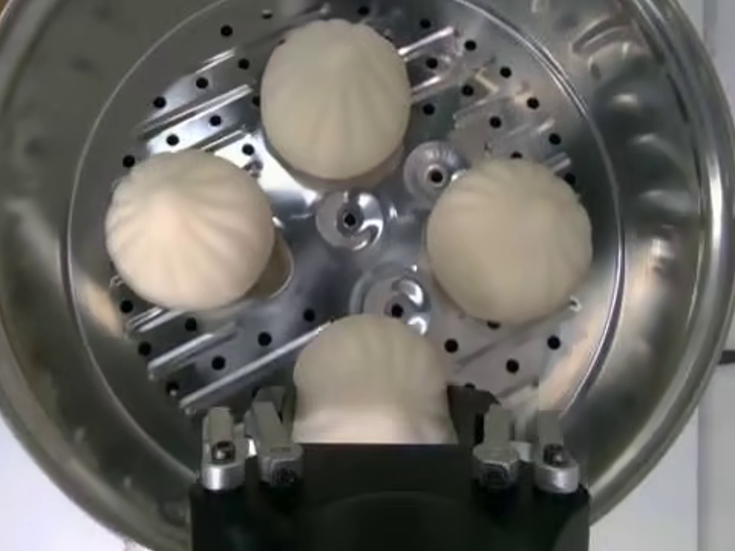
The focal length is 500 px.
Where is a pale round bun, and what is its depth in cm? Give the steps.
Location: (187, 221)
Endpoints: (106, 230), (273, 230)
Size in pixels = 273 - 106 = 167 px
Real size ≈ 7.4 cm
Depth = focal length · real size / size in pixels = 500 · 7.4 / 167 = 22.2 cm
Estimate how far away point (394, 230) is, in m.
0.257
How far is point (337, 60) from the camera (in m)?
0.226
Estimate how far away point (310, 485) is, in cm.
14.7
